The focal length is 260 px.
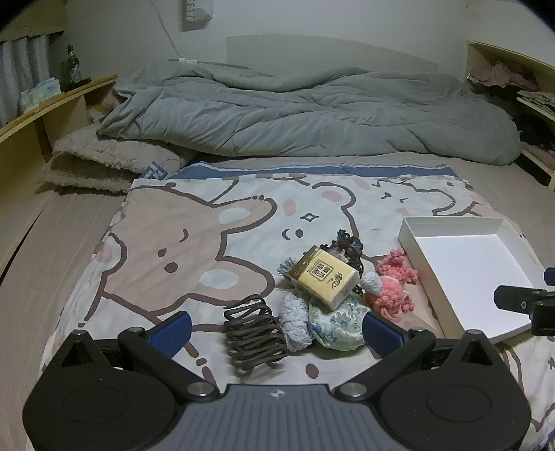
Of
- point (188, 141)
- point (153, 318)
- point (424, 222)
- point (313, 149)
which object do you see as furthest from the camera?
point (313, 149)

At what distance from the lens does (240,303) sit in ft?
1.190

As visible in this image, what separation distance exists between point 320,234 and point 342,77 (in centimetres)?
90.2

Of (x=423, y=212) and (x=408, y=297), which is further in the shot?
(x=423, y=212)

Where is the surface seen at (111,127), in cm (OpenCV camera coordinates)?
(-44.5, -34.1, 53.1)

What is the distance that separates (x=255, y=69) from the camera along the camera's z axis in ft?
3.242

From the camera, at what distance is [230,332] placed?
294mm

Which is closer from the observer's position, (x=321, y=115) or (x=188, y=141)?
(x=188, y=141)

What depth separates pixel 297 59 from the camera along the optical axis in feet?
3.175

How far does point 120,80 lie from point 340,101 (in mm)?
840

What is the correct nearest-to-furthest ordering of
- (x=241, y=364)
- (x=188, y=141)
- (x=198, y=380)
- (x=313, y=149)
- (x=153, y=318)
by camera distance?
(x=198, y=380) → (x=241, y=364) → (x=153, y=318) → (x=188, y=141) → (x=313, y=149)

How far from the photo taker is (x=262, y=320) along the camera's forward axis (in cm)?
30.8

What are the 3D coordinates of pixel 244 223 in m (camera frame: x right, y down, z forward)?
(-0.063, -0.058, 0.501)

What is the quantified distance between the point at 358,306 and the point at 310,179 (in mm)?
376

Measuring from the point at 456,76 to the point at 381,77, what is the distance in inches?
26.94

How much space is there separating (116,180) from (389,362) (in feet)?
2.485

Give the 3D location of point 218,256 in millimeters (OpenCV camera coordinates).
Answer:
(-102, 5, 441)

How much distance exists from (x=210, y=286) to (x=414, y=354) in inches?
13.79

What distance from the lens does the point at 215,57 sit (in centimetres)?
93.4

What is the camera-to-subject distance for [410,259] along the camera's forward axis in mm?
426

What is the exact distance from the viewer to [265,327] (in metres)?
0.298

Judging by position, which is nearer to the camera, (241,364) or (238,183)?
(241,364)

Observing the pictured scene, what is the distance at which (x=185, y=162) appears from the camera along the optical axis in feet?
2.386
